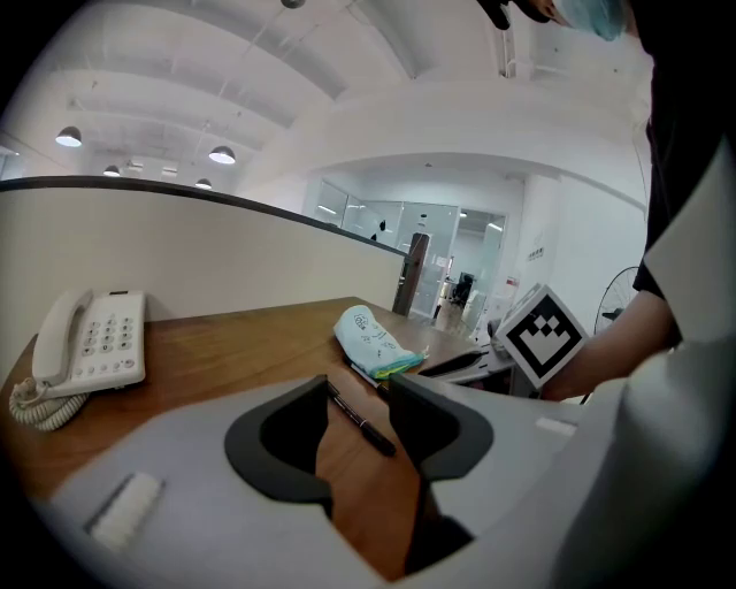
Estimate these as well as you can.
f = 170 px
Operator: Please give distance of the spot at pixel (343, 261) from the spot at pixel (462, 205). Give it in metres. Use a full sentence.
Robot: The distance separating the spot at pixel (343, 261) and the spot at pixel (462, 205) is roughly 3.53 m.
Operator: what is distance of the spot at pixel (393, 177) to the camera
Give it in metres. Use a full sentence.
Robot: Looking through the camera, the spot at pixel (393, 177) is about 3.69 m away.
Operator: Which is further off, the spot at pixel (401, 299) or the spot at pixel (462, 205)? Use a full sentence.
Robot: Comparing how far the spot at pixel (401, 299) and the spot at pixel (462, 205) are from the camera, the farther is the spot at pixel (462, 205).
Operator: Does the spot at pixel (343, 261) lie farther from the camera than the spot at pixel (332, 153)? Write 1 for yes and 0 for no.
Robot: 0
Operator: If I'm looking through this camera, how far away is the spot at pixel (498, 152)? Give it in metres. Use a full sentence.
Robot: Relative to the camera, the spot at pixel (498, 152) sits at a depth of 1.12 m.
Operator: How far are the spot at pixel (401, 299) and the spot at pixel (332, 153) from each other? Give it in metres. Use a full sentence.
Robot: A straight line from the spot at pixel (401, 299) to the spot at pixel (332, 153) would be 2.49 m long.
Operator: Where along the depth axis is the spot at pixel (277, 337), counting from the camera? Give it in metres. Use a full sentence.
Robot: Looking through the camera, the spot at pixel (277, 337) is about 0.33 m away.
